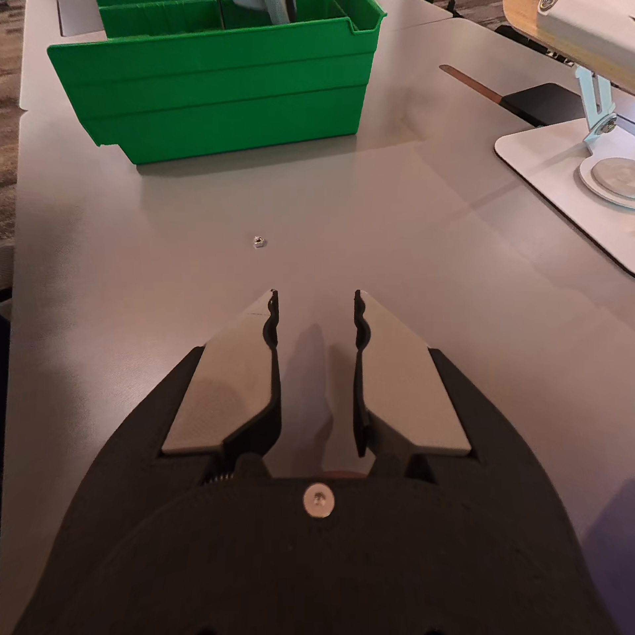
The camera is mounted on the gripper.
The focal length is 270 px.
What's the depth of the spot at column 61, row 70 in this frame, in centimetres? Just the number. 21.6
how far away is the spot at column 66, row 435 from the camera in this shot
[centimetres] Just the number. 17.1
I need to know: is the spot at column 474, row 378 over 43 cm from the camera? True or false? false
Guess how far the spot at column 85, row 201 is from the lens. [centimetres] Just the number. 27.5
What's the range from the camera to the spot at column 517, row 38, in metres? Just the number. 1.765
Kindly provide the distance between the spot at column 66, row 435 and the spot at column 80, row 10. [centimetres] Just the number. 87.5
